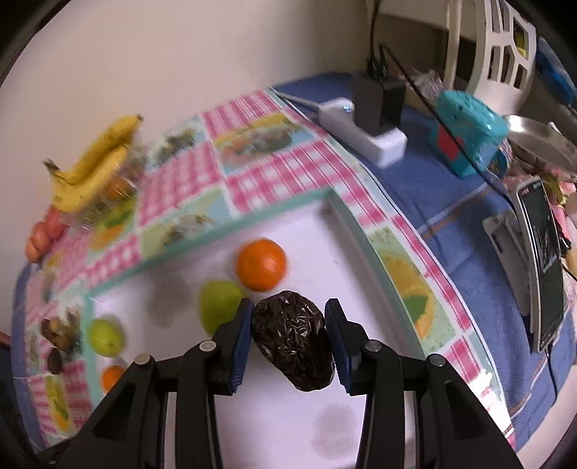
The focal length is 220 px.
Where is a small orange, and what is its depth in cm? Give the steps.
Location: (261, 261)
Endpoints: (237, 276), (285, 255)
Size in the image = √((285 − 237)² + (276 − 255)²) = 52 px
Actual size ≈ 3.7 cm
Distance = focal length × actual size / size in the image = 220 × 3.7 / 52 = 15.7 cm
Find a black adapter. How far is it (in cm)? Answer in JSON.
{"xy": [377, 96], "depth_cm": 15.9}
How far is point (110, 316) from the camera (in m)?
0.18
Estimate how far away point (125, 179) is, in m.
0.26
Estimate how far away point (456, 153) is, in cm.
18.3
